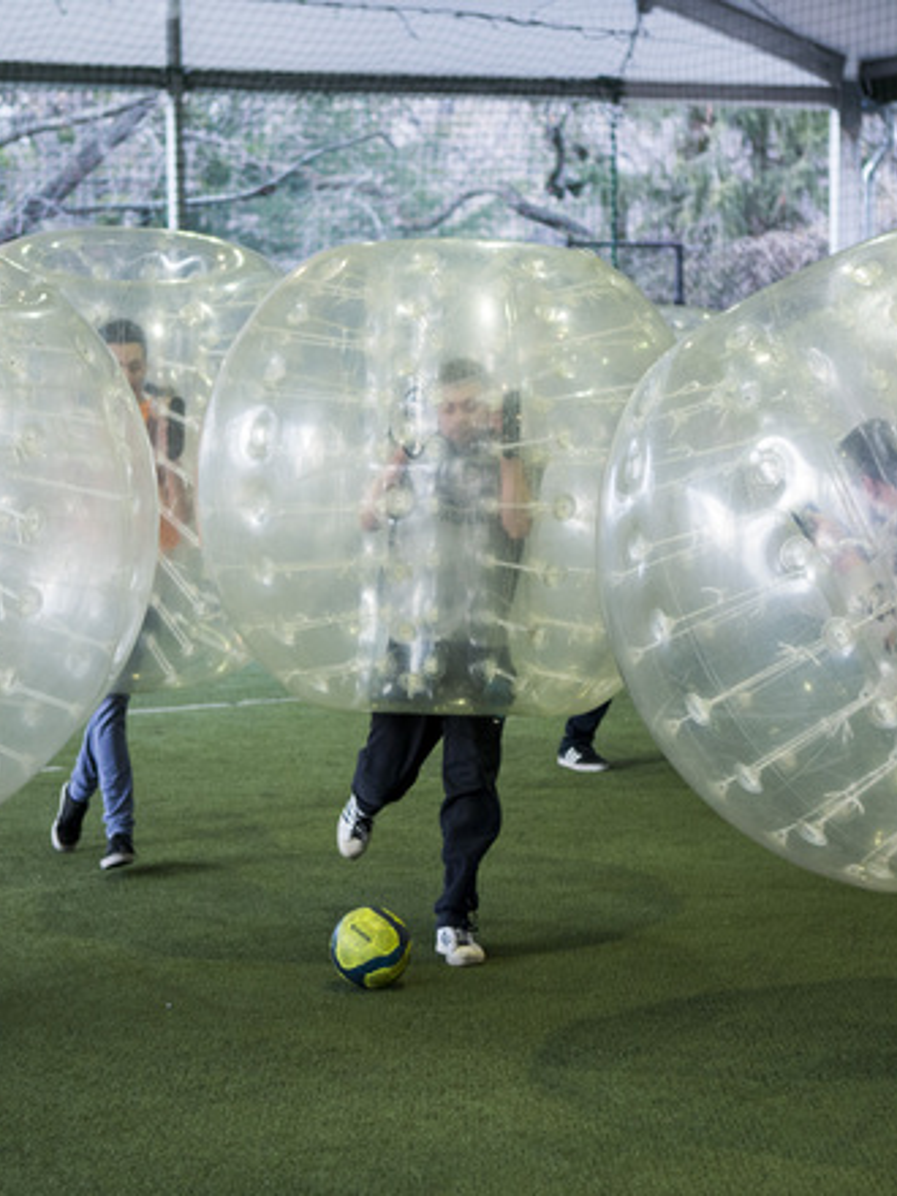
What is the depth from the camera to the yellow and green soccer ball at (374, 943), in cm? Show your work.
Edges: (370, 906), (370, 989)
Real size across the line of sight ≈ 19.4 cm
Size in the image = 989 - 906 = 83 px
Focal length ≈ 1820 px
Depth = focal length · real size / size in the image = 1820 · 19.4 / 83 = 425.4 cm
